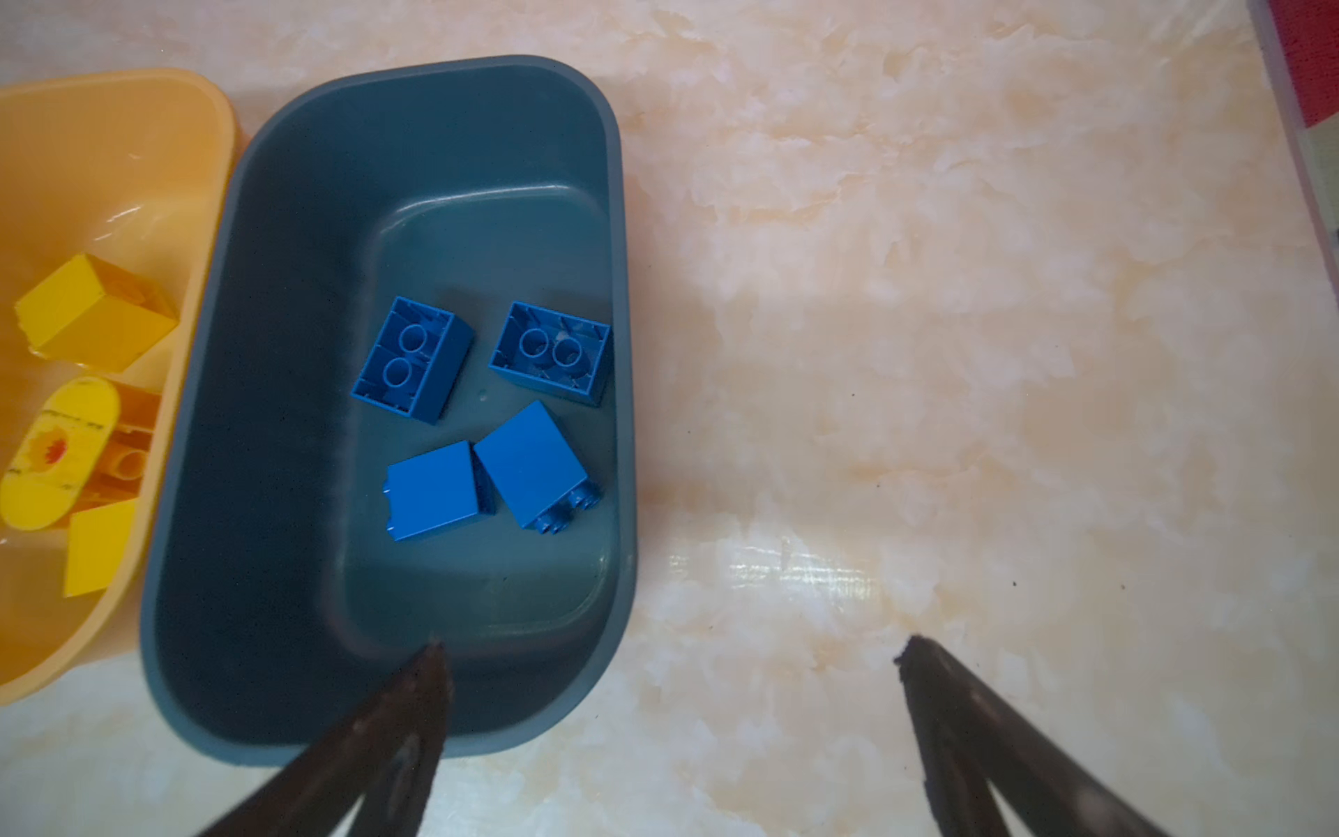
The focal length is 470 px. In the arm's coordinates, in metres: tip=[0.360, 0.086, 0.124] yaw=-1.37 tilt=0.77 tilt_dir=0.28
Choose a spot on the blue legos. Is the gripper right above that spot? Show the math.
Blue legos: pixel (532, 464)
Spot straight below the gripper: (689, 608)
Offset right in the picture ≈ -0.061 m
Offset up in the picture ≈ 0.053 m
Picture right, in the arm's axes = (cos(yaw), sin(yaw)) = (cos(-1.37), sin(-1.37)) = (0.199, -0.980)
Picture up, in the arm's axes = (-sin(yaw), cos(yaw)) = (0.980, 0.199)
Move = offset right · picture right + offset up · picture up = -0.061 · (0.199, -0.980) + 0.053 · (0.980, 0.199) = (0.040, 0.070) m
New position = tip + move = (0.360, 0.086) + (0.040, 0.070) = (0.400, 0.156) m
Length of the move = √(0.040² + 0.070²) = 0.081 m
Lined up (within 0.02 m)? 0.081 ≥ 0.02, so no
